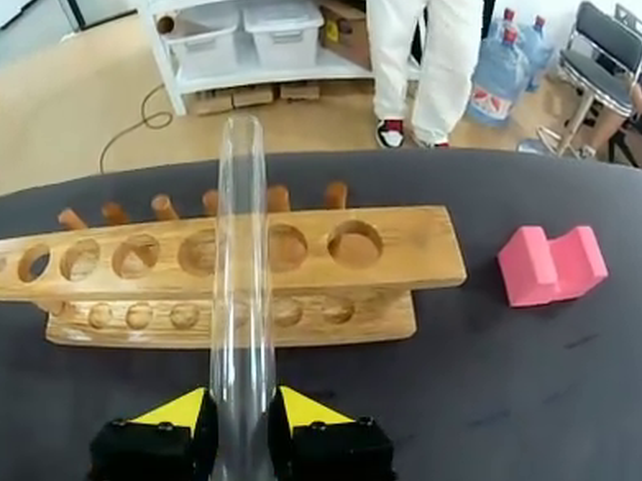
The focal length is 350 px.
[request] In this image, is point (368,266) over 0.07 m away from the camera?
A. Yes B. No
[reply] A. Yes
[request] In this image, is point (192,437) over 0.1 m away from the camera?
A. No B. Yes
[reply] A. No
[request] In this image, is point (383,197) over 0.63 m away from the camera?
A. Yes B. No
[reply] B. No
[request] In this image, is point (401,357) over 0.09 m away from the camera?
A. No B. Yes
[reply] B. Yes
